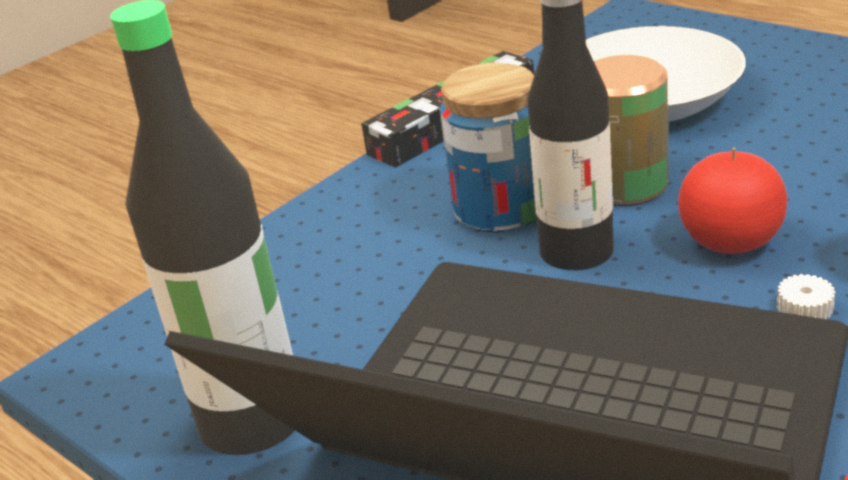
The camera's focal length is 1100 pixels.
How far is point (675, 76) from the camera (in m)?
1.117
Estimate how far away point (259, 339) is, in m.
0.701
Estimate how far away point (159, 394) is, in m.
0.805
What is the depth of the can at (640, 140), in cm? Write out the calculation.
Physical size ≈ 12.3 cm
Edge pixels: (629, 54), (648, 200)
Size in pixels = sqrt((648 - 629)^2 + (200 - 54)^2) = 147 px
Distance from the camera = focal length * physical size / size in pixels = 1100 * 12.3 / 147 = 92.0 cm
